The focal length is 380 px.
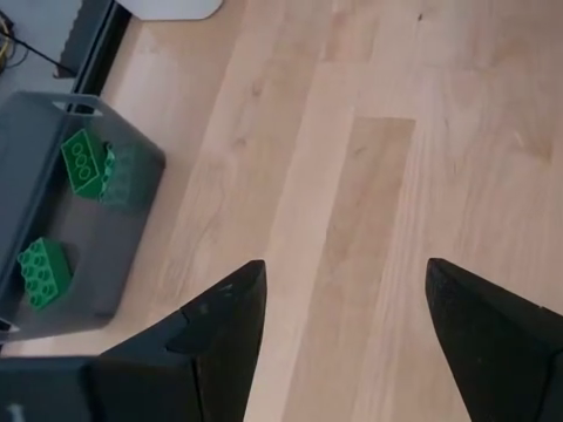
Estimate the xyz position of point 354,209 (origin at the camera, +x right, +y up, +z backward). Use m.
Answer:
(0.055, 0.001, -0.280)

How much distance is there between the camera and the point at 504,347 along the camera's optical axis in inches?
2.60

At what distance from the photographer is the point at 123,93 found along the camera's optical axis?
1.374 feet

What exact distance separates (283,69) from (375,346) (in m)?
0.244

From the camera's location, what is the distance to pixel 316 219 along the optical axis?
0.290 metres

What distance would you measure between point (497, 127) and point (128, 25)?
0.408m

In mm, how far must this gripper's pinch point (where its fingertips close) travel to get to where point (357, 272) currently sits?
164

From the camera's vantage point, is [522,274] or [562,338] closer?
[562,338]

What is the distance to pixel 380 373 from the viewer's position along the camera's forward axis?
0.242 meters

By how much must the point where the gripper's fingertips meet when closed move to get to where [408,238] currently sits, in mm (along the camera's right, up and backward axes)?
(70, 1, -150)

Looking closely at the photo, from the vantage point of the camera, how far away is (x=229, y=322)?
0.073m

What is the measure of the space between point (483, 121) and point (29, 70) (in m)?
2.316

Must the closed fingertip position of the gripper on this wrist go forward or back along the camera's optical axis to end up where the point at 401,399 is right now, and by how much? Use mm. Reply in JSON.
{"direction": "forward", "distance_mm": 125}

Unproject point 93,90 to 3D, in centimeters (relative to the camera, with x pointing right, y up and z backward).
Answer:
(-20.3, 13.0, -42.7)

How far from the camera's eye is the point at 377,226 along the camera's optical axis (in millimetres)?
270

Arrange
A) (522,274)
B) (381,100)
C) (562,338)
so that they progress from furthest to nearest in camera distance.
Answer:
(381,100), (522,274), (562,338)

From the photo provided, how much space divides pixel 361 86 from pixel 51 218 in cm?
33.3

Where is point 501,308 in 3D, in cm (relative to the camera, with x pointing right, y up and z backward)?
(4.2, -1.9, -6.9)

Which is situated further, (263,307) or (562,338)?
(263,307)

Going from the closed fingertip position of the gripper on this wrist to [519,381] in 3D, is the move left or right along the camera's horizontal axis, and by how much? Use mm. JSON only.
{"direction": "right", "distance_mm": 23}

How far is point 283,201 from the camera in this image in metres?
0.306

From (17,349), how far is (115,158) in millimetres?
222

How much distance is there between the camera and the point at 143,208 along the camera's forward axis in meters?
0.350

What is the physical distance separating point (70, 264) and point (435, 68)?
37.0 centimetres

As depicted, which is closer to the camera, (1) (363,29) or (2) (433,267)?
(2) (433,267)

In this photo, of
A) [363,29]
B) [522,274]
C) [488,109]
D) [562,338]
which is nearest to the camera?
[562,338]

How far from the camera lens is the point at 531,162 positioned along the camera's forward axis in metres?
0.238
